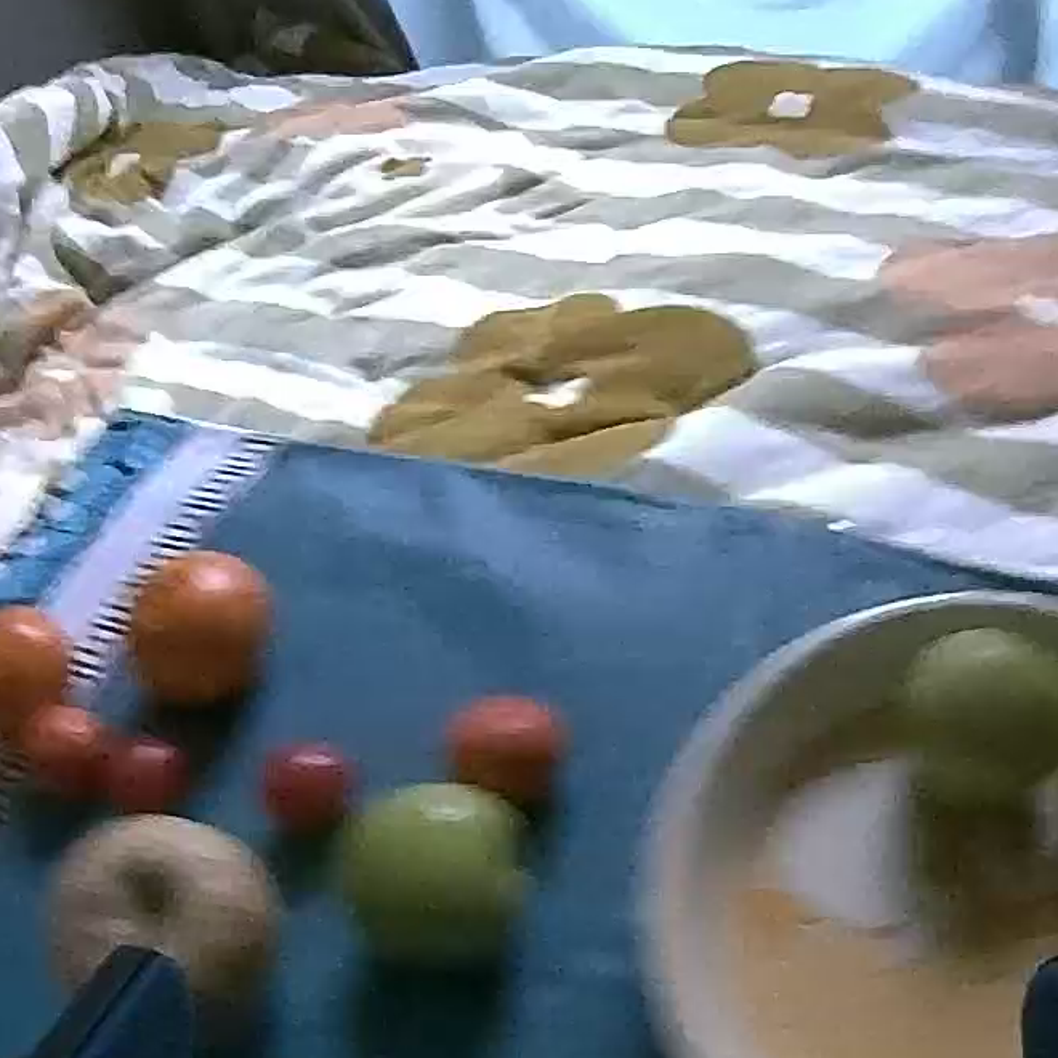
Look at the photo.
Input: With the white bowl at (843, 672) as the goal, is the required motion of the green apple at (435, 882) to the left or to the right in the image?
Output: Right.
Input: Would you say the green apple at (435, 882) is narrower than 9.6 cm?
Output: Yes.
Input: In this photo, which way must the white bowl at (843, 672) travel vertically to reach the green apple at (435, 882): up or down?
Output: Down.
